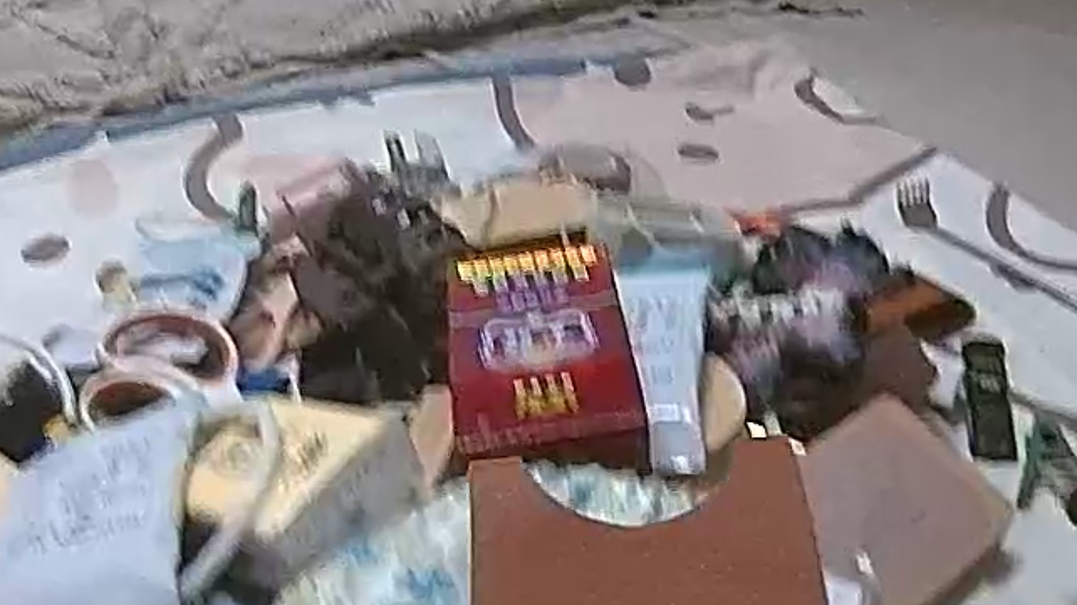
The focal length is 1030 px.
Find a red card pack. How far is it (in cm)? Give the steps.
Position in the image: (537, 327)
Opposite edges: (448, 352), (631, 352)
Size in the image = 631 − 448 = 183 px
True size ≈ 5.6 cm
Depth = focal length × true size / size in the image = 1030 × 5.6 / 183 = 31.5 cm
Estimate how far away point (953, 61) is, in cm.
84.0
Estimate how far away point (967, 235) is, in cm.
52.3
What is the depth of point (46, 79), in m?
0.60
